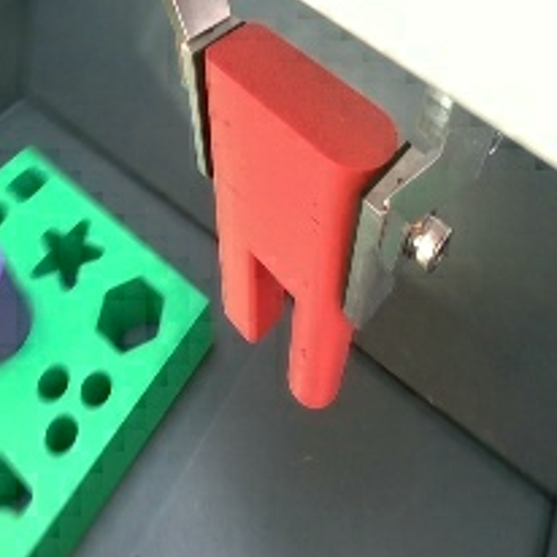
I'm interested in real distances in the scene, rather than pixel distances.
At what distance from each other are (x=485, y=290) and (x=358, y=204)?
26.1 cm

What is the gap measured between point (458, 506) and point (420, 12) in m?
0.323

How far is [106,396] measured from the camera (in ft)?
1.057

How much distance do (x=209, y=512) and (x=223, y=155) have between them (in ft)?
0.780

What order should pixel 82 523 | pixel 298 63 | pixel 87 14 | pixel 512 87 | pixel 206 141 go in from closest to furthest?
1. pixel 512 87
2. pixel 298 63
3. pixel 206 141
4. pixel 82 523
5. pixel 87 14

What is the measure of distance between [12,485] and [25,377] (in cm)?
5.9

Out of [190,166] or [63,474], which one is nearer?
[63,474]

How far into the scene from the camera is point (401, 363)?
0.361m

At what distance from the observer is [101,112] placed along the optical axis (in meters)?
0.465

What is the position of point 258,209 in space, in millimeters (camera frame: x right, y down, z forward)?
(-7, -17, 140)

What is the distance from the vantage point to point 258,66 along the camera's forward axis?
0.126m

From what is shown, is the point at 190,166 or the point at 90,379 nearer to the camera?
the point at 90,379

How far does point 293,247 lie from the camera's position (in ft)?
0.440

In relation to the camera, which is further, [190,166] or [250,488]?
[190,166]

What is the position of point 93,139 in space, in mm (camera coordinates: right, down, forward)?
(-209, -118, 473)

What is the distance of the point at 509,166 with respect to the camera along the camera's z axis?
31.9cm

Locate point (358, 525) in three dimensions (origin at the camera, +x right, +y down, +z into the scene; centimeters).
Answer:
(6.0, 14.1, 31.4)

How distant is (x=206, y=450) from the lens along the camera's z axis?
33.3cm

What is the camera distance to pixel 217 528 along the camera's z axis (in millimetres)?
307

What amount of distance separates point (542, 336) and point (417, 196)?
10.94 inches

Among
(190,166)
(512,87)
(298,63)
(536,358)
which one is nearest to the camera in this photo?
(512,87)

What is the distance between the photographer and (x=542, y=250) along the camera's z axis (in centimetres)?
31.5

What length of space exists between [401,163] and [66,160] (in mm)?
457
